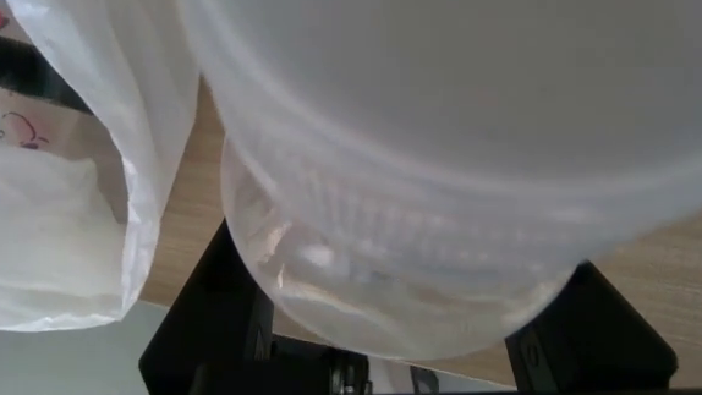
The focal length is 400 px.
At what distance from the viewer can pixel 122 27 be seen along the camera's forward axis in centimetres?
28.0

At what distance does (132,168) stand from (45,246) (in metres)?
0.118

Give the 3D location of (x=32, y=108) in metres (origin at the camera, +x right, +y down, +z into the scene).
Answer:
(-0.281, -0.079, 0.342)

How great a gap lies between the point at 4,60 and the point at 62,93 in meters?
0.039

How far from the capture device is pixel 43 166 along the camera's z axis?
32.7 centimetres

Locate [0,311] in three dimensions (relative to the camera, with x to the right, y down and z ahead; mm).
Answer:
(-236, 77, 264)

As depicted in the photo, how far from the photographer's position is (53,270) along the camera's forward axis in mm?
302

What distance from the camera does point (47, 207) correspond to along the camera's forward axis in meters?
0.325

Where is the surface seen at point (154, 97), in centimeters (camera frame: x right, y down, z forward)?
(-15.0, -7.7, 30.1)

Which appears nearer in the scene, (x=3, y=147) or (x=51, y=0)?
(x=51, y=0)

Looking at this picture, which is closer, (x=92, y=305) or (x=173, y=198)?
(x=92, y=305)

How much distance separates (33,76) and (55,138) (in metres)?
0.094

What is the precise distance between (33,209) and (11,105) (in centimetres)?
9.2

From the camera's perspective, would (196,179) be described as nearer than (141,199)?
No

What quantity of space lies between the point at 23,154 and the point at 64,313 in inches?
5.49

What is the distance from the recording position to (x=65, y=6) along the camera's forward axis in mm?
244

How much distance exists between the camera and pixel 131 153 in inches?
10.48

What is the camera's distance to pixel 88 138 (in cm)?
36.4

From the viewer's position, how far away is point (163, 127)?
0.310 metres

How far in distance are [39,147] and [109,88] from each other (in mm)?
138

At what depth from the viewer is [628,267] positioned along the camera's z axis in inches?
11.92
